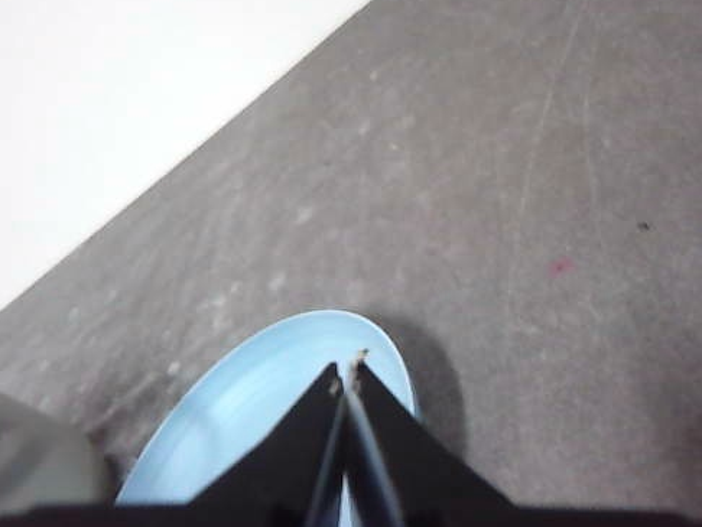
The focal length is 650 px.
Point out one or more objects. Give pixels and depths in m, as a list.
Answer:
- blue plate (241,407): 0.369 m

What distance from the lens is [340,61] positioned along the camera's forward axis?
65.0cm

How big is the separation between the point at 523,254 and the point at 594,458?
4.25 inches

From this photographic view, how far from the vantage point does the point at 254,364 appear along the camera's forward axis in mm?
369

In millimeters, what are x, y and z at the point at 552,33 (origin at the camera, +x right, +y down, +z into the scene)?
(126, -144, 407)

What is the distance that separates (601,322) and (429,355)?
0.081 metres

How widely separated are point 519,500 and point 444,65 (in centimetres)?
34.3

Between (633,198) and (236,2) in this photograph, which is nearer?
(633,198)

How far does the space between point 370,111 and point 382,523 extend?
1.512 ft

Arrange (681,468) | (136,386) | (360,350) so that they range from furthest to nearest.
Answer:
(136,386)
(360,350)
(681,468)

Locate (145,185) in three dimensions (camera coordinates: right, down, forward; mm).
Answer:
(-271, -103, 854)

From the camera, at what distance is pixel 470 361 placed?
28.4 centimetres

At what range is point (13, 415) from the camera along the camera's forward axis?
336mm

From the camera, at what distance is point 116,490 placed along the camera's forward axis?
0.398 metres

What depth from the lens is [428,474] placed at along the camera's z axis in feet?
0.283

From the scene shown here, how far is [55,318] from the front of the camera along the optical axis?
0.751 meters

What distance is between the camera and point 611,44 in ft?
1.174

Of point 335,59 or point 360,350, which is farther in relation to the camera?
point 335,59
